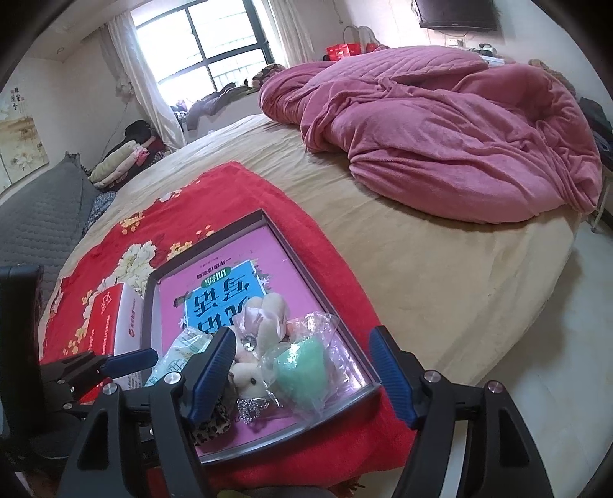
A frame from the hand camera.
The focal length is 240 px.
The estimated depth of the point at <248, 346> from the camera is 19.2 cm.
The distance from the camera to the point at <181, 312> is 29.4 cm.
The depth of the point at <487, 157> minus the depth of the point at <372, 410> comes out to 8.3 cm.
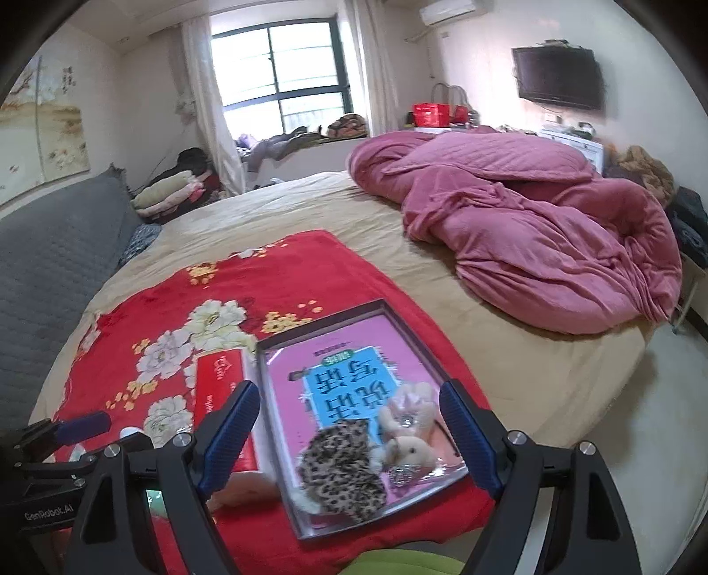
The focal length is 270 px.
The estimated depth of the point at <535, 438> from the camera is 25.6 cm.
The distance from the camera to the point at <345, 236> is 77.7 cm.
